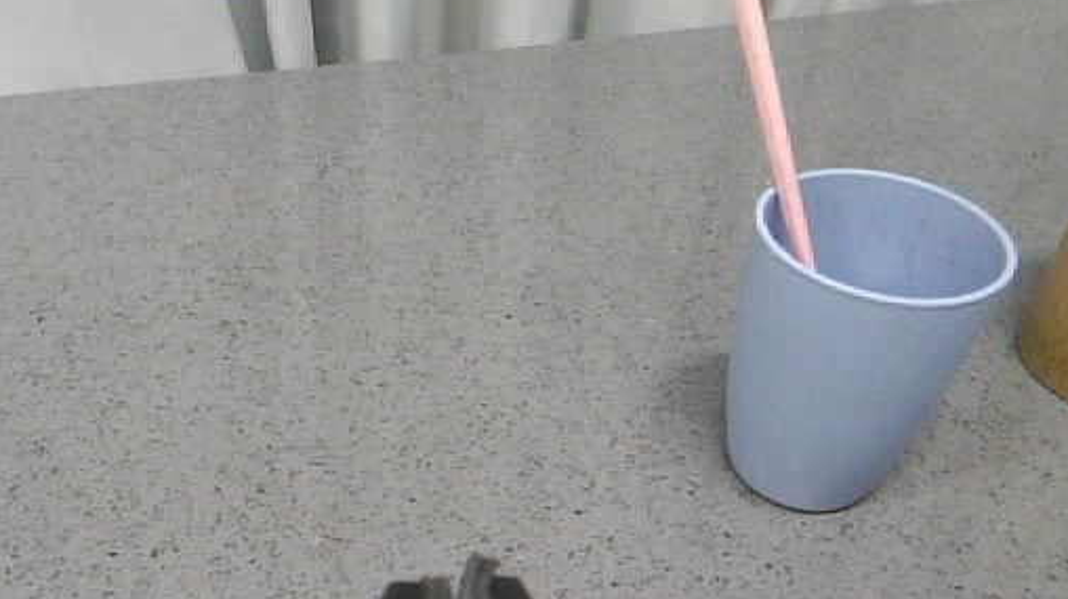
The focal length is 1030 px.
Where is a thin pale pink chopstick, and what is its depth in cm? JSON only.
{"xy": [783, 158], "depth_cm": 33.4}
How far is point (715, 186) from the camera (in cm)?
55.2
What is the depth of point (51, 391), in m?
0.414
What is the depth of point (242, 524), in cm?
36.5
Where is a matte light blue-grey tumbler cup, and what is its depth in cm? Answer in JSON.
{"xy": [850, 349], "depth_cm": 31.3}
